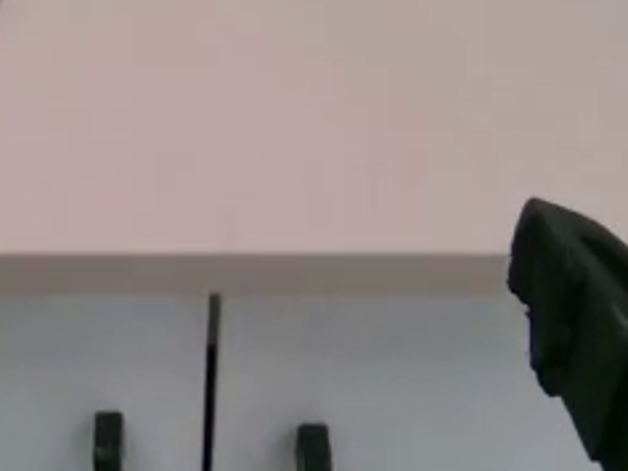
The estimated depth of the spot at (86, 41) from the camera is 15 inches.
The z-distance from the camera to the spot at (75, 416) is 14 inches.
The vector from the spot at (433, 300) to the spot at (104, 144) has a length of 5 inches.
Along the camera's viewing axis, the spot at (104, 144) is 13 inches out.
